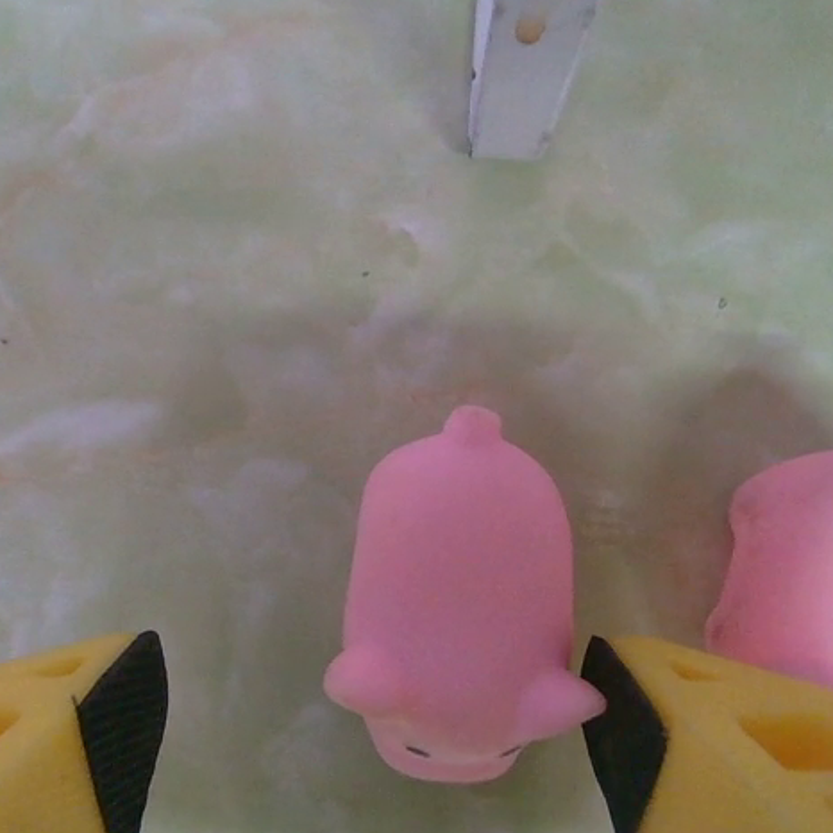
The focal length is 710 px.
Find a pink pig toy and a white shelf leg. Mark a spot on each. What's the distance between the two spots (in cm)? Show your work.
Pink pig toy: at (451, 665), depth: about 8.2 cm
White shelf leg: at (531, 25), depth: about 8.0 cm
Offset in the image plane: about 7.5 cm
Depth offset = 8.2 - 8.0 = 0.2 cm
Straight-line distance = sqrt(offset in the image plane^2 + depth offset^2) = sqrt(7.5^2 + 0.2^2) = 7.5 cm
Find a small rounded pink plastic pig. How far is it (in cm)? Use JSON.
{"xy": [828, 601], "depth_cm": 8.4}
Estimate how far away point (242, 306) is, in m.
0.116
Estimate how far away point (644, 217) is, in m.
0.115
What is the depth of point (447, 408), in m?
0.112
